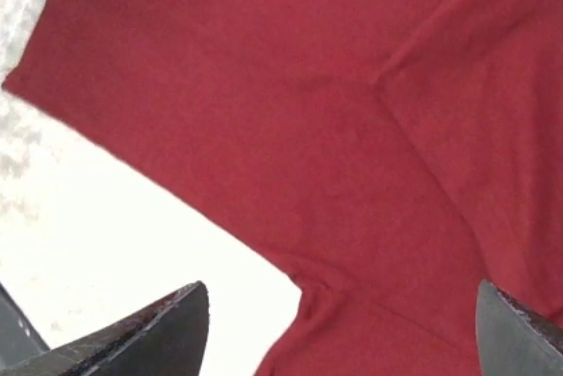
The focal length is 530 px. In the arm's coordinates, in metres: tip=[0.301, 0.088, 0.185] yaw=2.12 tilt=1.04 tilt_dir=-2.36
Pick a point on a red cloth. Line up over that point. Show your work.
Red cloth: pixel (420, 105)
Spot straight below the gripper: (460, 297)
Gap right in the image: about -0.021 m
Gap up in the image: about 0.116 m
Image right, in the arm's axes = (cos(yaw), sin(yaw)) = (cos(2.12), sin(2.12)) = (-0.522, 0.853)
Image up, in the arm's axes = (-sin(yaw), cos(yaw)) = (-0.853, -0.522)
Move = gap right * image right + gap up * image up = -0.021 * (-0.522, 0.853) + 0.116 * (-0.853, -0.522) = (-0.088, -0.078) m
New position = tip + move = (0.301, 0.088) + (-0.088, -0.078) = (0.213, 0.010) m
Length of the move = sqrt((-0.088)^2 + (-0.078)^2) = 0.118 m
Lined up already (within 0.02 m)? 0.118 >= 0.02, so no
